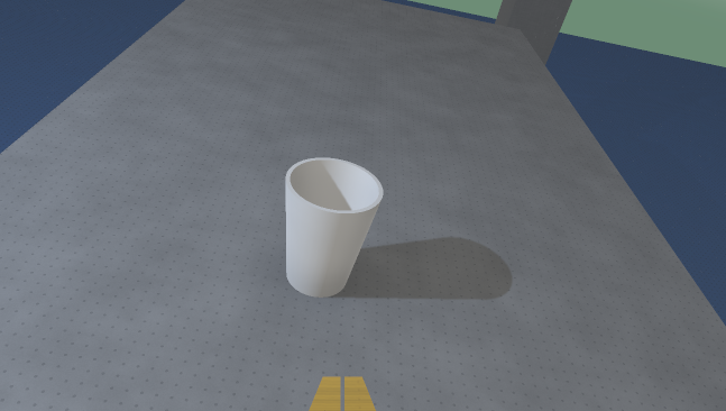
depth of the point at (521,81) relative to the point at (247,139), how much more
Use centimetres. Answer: 33.3 cm
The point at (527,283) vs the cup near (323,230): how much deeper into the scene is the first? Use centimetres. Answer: 11.1 cm
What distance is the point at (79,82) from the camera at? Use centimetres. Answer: 227.1 cm
